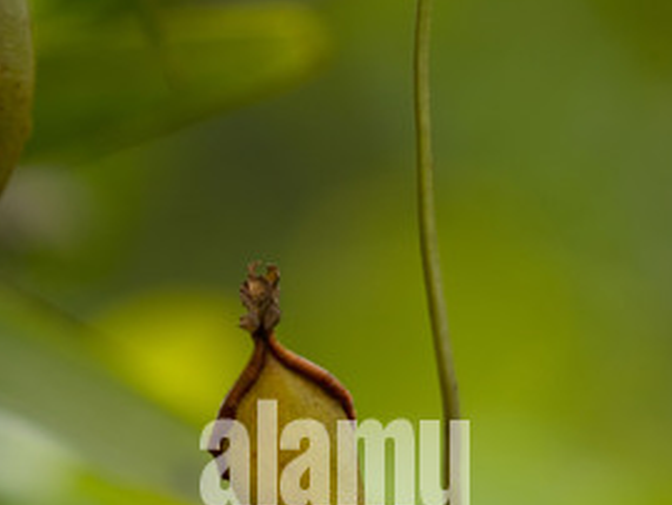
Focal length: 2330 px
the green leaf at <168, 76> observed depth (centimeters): 61.0
